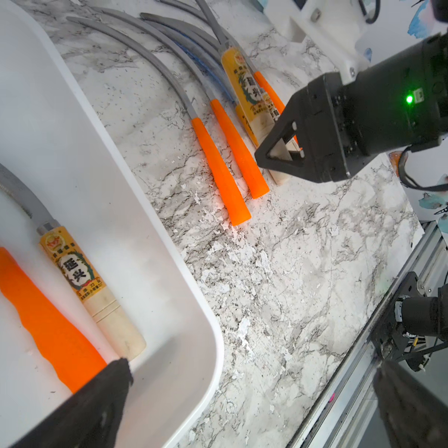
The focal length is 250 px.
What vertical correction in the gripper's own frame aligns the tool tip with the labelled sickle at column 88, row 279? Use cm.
down by 4.9
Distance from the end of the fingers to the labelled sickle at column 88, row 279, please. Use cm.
18.7
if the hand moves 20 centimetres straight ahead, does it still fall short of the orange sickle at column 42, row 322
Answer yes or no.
no
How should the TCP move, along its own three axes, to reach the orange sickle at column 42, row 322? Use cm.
left by 16.7, down by 6.8 and forward by 8.7
